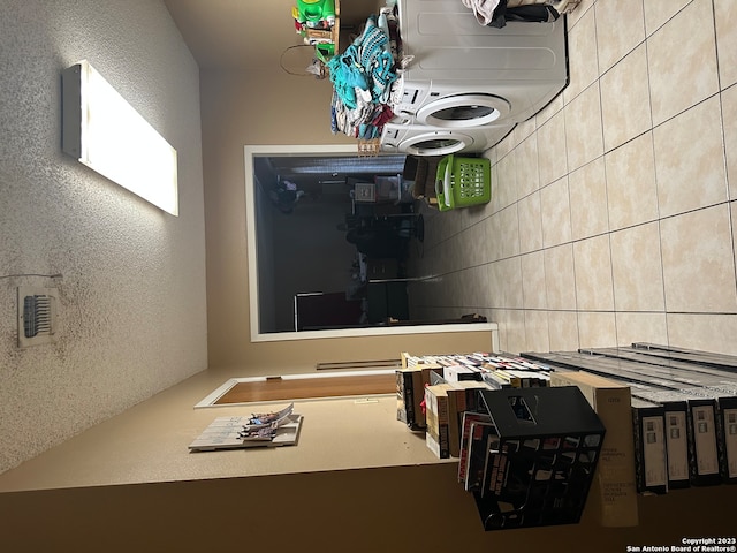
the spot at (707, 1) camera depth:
2.4 m
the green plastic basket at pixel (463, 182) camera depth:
4.7 m
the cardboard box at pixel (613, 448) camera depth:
1.9 m
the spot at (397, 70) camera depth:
3.5 m
